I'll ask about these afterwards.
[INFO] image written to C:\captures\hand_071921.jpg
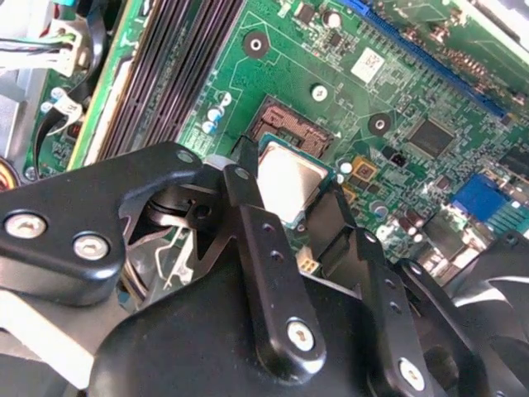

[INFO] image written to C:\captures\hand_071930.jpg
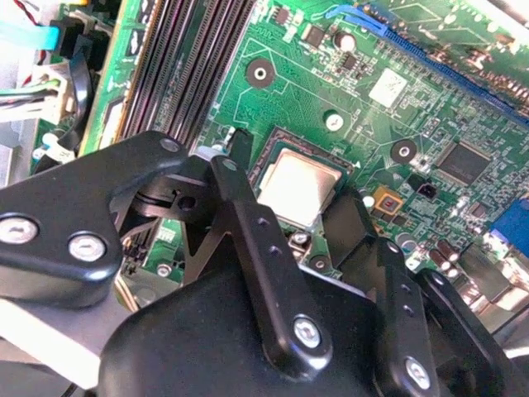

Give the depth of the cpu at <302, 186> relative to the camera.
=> 6.1 inches
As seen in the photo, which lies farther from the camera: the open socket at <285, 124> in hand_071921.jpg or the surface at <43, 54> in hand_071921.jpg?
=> the open socket at <285, 124> in hand_071921.jpg
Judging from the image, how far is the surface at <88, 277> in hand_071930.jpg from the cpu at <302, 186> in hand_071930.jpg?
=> 4.4 inches
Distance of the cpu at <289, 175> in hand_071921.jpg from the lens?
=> 5.8 inches
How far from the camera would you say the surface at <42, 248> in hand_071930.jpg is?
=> 2.3 inches
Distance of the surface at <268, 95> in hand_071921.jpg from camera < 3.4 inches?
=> no
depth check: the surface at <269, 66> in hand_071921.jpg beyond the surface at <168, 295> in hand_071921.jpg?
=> yes
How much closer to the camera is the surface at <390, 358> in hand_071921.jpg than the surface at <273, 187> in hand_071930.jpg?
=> 3.4 inches
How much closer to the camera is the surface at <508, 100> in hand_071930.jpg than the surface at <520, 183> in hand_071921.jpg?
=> 2.4 inches
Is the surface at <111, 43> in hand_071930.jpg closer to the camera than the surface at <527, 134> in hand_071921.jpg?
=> yes
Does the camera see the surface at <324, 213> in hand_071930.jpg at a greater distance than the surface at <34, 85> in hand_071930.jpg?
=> yes
